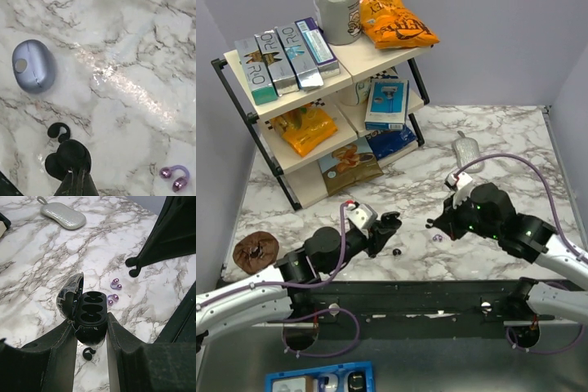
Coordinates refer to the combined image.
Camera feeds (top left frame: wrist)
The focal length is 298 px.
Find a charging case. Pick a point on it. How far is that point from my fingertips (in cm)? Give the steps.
Where the fingertips would meet: pixel (79, 178), depth ≈ 14.9 cm
Charging case: pixel (32, 64), depth ≈ 33.5 cm
Forward = object depth - fingertip depth = 33.5 - 14.9 = 18.6 cm
Right of the fingertips ≈ -6.0 cm
Down from the fingertips ≈ -10.4 cm
Total distance = sqrt(forward^2 + right^2 + down^2) = sqrt(18.6^2 + (-6.0)^2 + (-10.4)^2) = 22.1 cm
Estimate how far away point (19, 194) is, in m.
0.356
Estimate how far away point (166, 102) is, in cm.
31.6
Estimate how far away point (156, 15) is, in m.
0.329
